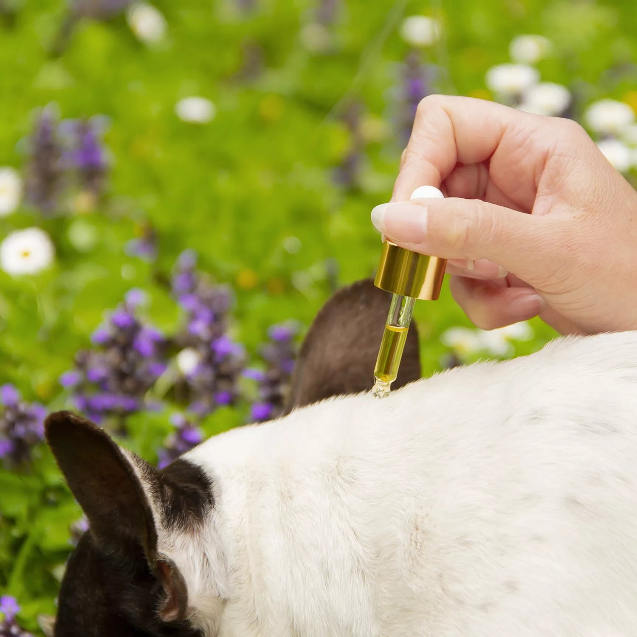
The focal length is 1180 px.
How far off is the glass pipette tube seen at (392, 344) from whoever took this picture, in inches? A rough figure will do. ~15in
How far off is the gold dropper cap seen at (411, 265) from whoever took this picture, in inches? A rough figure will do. ~15in
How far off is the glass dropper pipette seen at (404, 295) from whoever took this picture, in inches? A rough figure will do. ~15in
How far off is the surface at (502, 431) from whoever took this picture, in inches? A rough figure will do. ~14in
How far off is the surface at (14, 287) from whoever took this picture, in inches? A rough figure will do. ~23in
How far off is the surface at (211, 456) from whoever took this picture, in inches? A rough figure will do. ~16in
